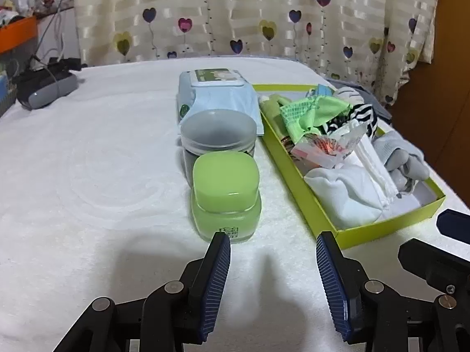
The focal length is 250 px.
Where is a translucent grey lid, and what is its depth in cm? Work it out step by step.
Location: (218, 134)
Edge pixels: (181, 134), (256, 127)
Apparent size = sqrt((256 - 181)^2 + (134 - 127)^2) = 75 px
True size: about 6.7 cm
Depth = focal length * true size / apparent size = 250 * 6.7 / 75 = 22.3 cm
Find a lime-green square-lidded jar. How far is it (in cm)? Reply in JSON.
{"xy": [226, 196], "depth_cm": 16.2}
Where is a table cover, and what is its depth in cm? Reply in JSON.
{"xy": [67, 202], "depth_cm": 19.5}
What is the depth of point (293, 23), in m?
0.729
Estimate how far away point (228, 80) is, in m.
0.280
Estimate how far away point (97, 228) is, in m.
0.183
